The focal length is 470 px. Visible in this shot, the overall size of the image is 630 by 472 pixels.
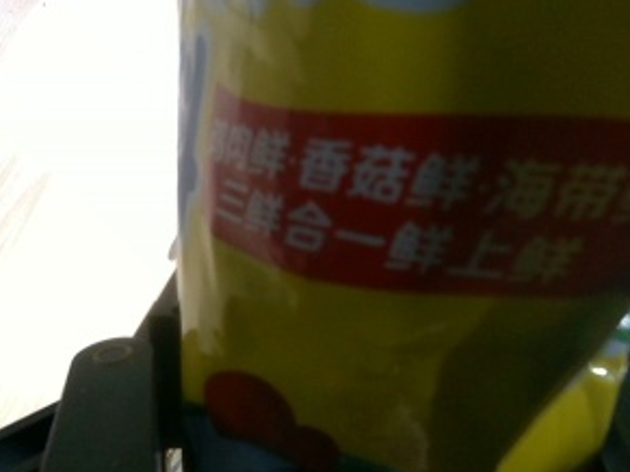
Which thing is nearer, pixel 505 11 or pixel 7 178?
pixel 505 11

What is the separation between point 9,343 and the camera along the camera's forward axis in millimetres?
337

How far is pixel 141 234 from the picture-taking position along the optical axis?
443mm

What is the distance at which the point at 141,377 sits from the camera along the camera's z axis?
2.71 inches

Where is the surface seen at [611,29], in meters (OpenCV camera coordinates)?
(0.027, -0.019, 0.045)

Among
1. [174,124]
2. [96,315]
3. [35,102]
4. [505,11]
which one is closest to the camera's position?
[505,11]

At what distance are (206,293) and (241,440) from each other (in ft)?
0.072

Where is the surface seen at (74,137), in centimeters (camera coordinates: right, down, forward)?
(-14.5, -5.9, 27.7)

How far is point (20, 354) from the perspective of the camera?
0.362 m

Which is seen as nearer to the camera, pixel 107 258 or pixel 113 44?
pixel 113 44

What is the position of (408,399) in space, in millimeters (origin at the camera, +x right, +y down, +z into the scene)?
(11, 20, 59)

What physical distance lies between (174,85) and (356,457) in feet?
1.107

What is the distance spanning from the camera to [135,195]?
38.9cm

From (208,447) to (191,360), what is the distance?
13 millimetres

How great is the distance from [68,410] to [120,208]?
0.344 metres

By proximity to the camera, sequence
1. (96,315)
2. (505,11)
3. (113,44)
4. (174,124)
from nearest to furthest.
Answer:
(505,11) < (113,44) < (174,124) < (96,315)

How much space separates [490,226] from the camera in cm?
5.2

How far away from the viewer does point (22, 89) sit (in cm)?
22.3

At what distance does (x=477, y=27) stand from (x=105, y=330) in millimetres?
528

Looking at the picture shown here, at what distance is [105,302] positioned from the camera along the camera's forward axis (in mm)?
455

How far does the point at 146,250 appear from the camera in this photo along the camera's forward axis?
47.7cm

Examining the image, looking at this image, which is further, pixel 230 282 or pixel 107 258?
pixel 107 258

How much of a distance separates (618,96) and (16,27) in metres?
0.236
